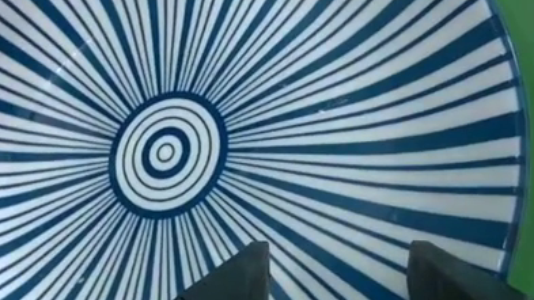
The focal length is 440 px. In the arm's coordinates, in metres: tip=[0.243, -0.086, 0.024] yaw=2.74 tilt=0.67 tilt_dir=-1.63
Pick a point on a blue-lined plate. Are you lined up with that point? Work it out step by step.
Blue-lined plate: at (167, 148)
Spot straight below the gripper: (364, 266)
Offset right in the image ~ -0.068 m
Offset up in the image ~ 0.043 m
Image right, in the arm's axes = (cos(yaw), sin(yaw)) = (cos(2.74), sin(2.74)) = (-0.920, 0.391)
Image up, in the arm's axes = (-sin(yaw), cos(yaw)) = (-0.391, -0.920)
Move = offset right * image right + offset up * image up = -0.068 * (-0.920, 0.391) + 0.043 * (-0.391, -0.920) = (0.046, -0.066) m
Target = tip + move = (0.243, -0.086) + (0.046, -0.066) = (0.289, -0.152) m
Length of the move = sqrt(0.046**2 + (-0.066)**2) = 0.080 m
Lined up (within 0.02 m)? 0.080 >= 0.02, so no
